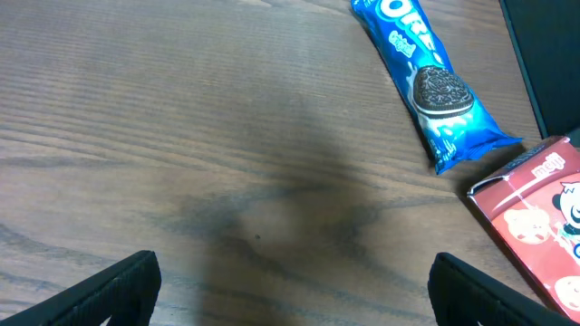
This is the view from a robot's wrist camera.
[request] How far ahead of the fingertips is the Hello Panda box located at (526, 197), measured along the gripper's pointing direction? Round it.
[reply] 0.08 metres from the fingertips.
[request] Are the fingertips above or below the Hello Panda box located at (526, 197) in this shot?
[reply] In the shot, the fingertips are below the Hello Panda box located at (526, 197).
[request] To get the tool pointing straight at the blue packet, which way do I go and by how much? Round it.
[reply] 0.12 metres to the right and 0.00 metres up, then it's aligned.
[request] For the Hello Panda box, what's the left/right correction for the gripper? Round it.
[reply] Roughly 0.14 metres to the right.
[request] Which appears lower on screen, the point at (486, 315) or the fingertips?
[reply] In the image, the point at (486, 315) appears lower than the fingertips.
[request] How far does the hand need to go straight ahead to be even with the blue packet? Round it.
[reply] Approximately 0.12 metres.
